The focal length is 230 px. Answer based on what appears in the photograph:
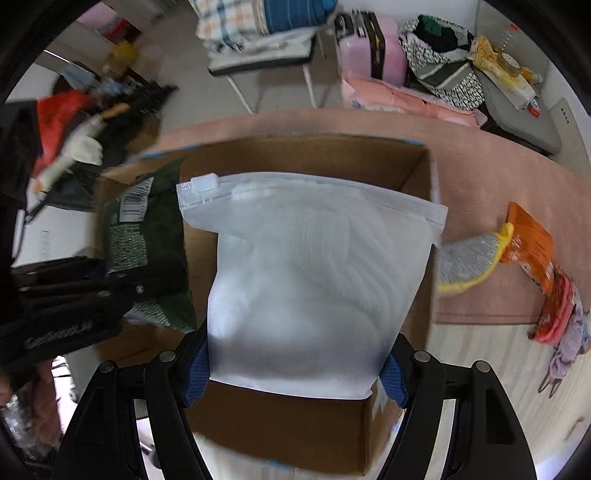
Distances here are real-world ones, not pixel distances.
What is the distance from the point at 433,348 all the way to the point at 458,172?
0.697ft

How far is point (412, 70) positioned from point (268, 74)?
856mm

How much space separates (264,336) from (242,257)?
3.6 cm

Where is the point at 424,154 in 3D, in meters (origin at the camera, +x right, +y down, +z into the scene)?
(0.099, -0.072, 0.143)

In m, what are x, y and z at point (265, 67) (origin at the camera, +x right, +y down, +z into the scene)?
(-0.110, -0.662, 0.631)

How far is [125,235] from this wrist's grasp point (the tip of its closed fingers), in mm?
130

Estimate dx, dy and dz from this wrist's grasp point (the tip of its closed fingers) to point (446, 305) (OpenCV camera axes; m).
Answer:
(0.172, 0.028, 0.086)

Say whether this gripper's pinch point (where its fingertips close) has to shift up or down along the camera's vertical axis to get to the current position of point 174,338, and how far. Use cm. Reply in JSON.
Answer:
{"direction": "down", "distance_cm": 8.5}

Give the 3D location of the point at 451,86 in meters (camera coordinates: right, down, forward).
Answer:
(0.506, -0.526, 0.461)

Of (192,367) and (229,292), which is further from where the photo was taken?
(229,292)

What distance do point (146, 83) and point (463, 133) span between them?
1.824 m

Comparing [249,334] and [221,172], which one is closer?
[249,334]

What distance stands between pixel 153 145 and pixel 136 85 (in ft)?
1.756

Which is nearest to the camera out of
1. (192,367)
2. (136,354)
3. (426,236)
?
(192,367)

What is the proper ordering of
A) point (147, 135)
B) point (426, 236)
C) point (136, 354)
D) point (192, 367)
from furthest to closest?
1. point (147, 135)
2. point (136, 354)
3. point (426, 236)
4. point (192, 367)

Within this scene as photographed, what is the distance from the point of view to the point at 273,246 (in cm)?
9.5

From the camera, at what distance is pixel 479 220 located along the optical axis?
20.5 cm

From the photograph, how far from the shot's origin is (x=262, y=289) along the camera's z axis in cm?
9.5

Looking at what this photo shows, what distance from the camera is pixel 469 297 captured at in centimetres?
20.7

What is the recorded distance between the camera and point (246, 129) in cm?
27.5

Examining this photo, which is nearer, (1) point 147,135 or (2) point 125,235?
(2) point 125,235

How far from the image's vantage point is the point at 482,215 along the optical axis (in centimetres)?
20.4

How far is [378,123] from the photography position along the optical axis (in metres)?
0.235

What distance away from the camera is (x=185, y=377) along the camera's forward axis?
68 mm

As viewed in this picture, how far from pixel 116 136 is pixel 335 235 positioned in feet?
5.462

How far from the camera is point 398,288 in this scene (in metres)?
0.092

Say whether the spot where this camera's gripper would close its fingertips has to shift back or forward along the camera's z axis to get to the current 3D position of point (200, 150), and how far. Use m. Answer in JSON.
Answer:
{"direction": "forward", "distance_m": 0.048}
